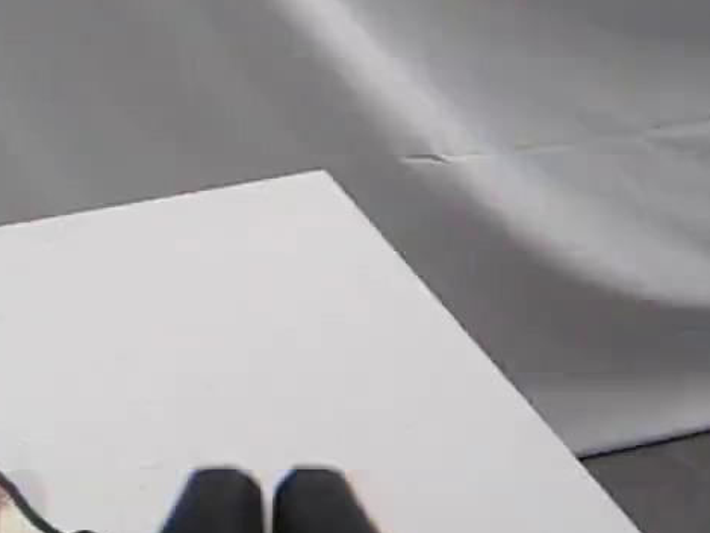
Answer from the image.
Is it the case that the point at column 90, row 294 is closer to the camera than the point at column 353, row 38? Reply YES or NO.
YES

Measure how far the point at column 548, row 444 and the point at column 29, row 141 are from each other. In meters, please.
0.83

Looking at this photo, what's the depth of the point at column 506, row 24? In meters, please.
1.37

